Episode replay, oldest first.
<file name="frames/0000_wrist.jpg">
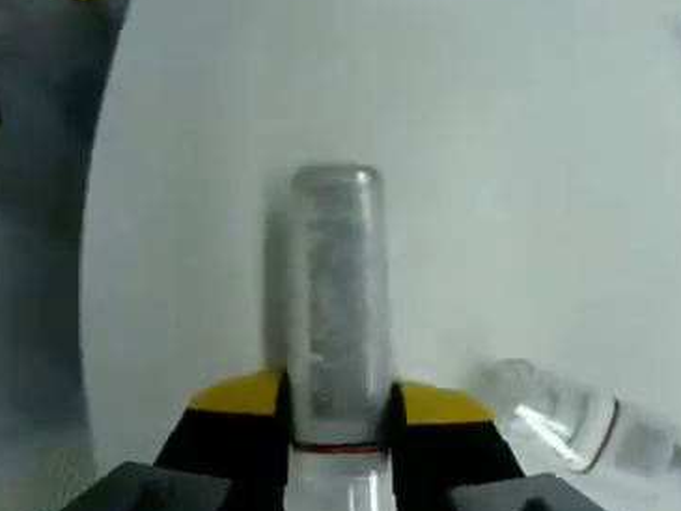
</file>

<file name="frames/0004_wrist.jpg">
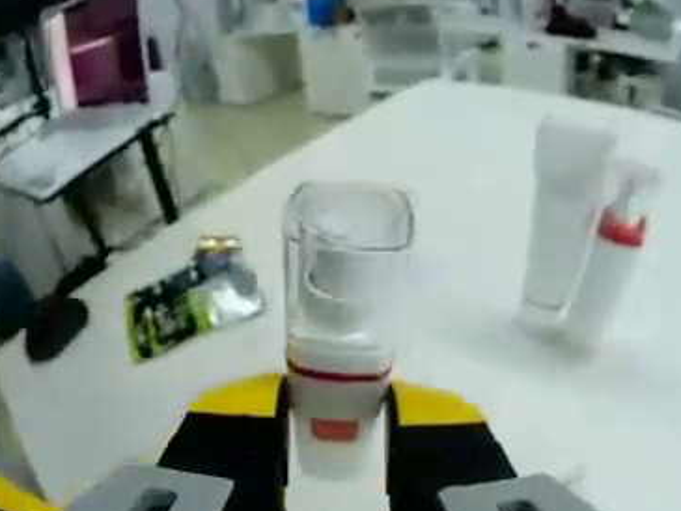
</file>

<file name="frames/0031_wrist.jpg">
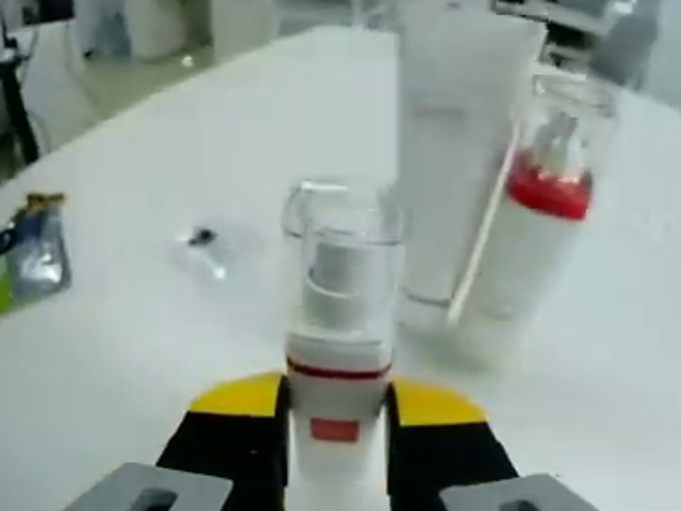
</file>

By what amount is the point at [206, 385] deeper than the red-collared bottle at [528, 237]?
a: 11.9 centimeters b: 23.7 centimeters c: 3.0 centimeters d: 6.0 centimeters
d

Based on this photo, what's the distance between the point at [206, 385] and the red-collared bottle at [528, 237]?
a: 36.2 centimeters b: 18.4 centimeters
b

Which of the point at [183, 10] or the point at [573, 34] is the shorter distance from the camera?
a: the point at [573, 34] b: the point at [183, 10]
a

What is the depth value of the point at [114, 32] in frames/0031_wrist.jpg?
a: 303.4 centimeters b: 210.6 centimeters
a

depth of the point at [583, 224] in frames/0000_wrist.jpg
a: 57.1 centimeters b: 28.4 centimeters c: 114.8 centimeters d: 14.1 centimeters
d

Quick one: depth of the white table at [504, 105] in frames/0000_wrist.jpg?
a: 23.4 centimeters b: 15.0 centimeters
b

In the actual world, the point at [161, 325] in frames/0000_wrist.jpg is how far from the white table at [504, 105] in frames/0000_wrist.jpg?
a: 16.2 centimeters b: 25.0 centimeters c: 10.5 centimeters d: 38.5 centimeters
a

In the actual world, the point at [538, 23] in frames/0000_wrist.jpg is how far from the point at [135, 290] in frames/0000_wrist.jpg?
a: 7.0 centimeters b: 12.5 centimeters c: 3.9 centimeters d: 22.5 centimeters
d

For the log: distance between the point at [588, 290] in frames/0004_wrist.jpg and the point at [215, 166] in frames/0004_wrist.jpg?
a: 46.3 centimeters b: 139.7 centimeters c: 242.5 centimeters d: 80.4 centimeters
c

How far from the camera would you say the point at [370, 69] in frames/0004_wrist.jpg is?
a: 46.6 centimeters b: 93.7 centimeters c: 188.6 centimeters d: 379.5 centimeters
c

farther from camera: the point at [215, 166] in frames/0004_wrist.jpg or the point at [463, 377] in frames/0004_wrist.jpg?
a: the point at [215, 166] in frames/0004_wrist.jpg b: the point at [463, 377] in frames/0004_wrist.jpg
a

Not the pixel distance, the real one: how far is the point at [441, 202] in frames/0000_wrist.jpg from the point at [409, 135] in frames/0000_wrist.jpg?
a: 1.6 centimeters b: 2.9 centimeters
b

